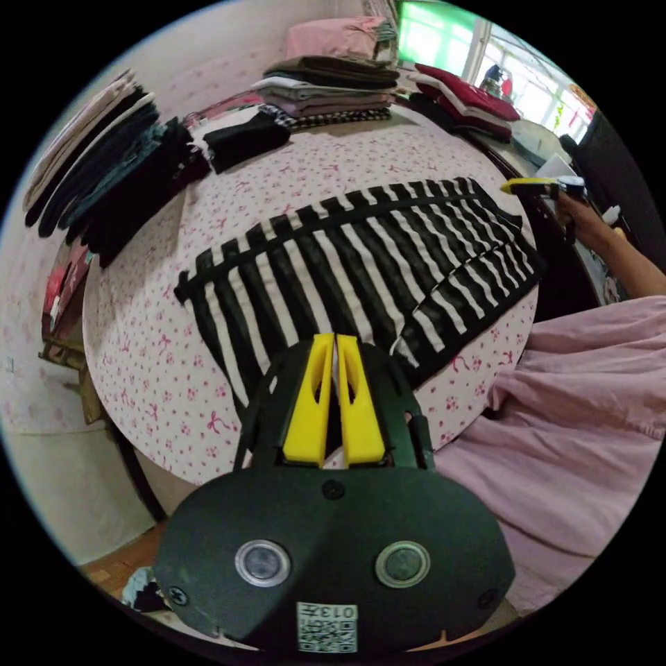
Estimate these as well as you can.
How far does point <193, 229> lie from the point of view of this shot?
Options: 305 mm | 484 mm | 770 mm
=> 305 mm
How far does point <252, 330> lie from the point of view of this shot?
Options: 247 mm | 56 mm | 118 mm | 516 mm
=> 247 mm
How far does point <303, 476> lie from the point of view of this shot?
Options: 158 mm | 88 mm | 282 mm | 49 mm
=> 49 mm
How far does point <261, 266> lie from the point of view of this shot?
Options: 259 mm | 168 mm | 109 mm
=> 259 mm
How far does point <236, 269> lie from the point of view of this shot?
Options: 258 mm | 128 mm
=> 258 mm
